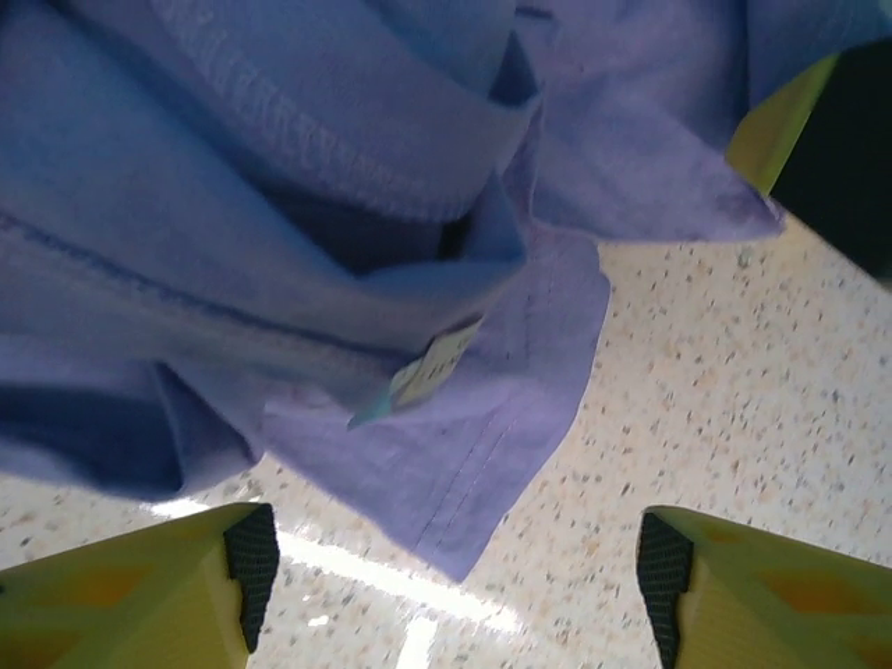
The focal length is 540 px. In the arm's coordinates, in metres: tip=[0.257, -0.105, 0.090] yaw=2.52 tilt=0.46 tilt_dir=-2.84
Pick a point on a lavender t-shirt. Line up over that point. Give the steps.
Lavender t-shirt: pixel (460, 460)
Going straight down, the gripper lands at: (383, 419)
Offset right in the picture: about 0.025 m
Offset up in the picture: about -0.016 m
Picture right, in the arm's axes = (cos(yaw), sin(yaw)) = (cos(2.52), sin(2.52)) = (-0.813, 0.582)
Picture up, in the arm's axes = (-sin(yaw), cos(yaw)) = (-0.582, -0.813)
Move = offset right * picture right + offset up * picture up = 0.025 * (-0.813, 0.582) + (-0.016) * (-0.582, -0.813) = (-0.011, 0.028) m
New position = tip + move = (0.257, -0.105) + (-0.011, 0.028) = (0.246, -0.077) m
Distance to move = sqrt((-0.011)^2 + 0.028^2) = 0.030 m
Already lined up (within 0.02 m)? 0.030 >= 0.02, so no
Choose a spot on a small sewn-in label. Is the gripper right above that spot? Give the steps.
Small sewn-in label: pixel (435, 365)
Going straight down, the gripper lands at: (383, 419)
Offset right in the picture: about 0.000 m
Offset up in the picture: about 0.027 m
Picture right, in the arm's axes = (cos(yaw), sin(yaw)) = (cos(2.52), sin(2.52)) = (-0.813, 0.582)
Picture up, in the arm's axes = (-sin(yaw), cos(yaw)) = (-0.582, -0.813)
Move = offset right * picture right + offset up * picture up = 0.000 * (-0.813, 0.582) + 0.027 * (-0.582, -0.813) = (-0.016, -0.022) m
New position = tip + move = (0.257, -0.105) + (-0.016, -0.022) = (0.241, -0.127) m
Distance to move = sqrt((-0.016)^2 + (-0.022)^2) = 0.027 m
Lined up (within 0.02 m)? 0.027 >= 0.02, so no
